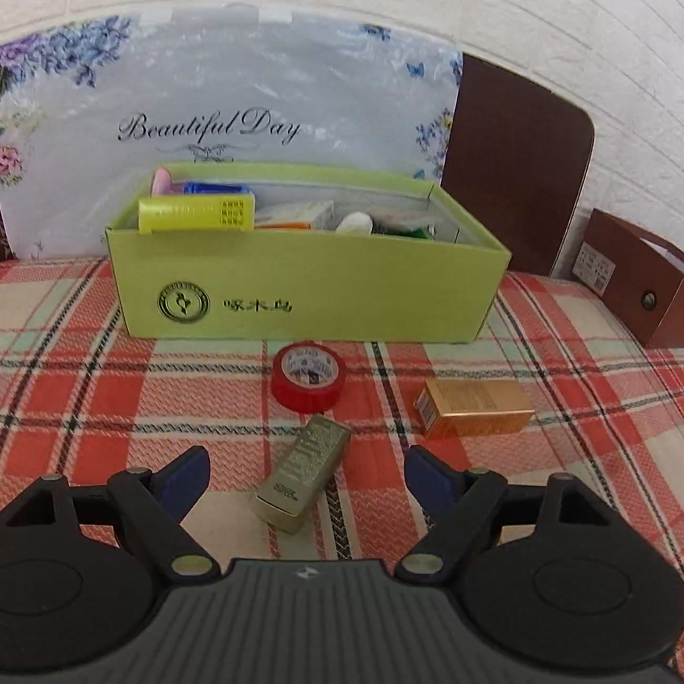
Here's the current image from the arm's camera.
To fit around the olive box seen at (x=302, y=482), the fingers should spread 2.5 cm.
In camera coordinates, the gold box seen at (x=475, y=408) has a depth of 22.9 cm.
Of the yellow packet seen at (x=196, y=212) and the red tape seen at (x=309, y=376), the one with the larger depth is the red tape.
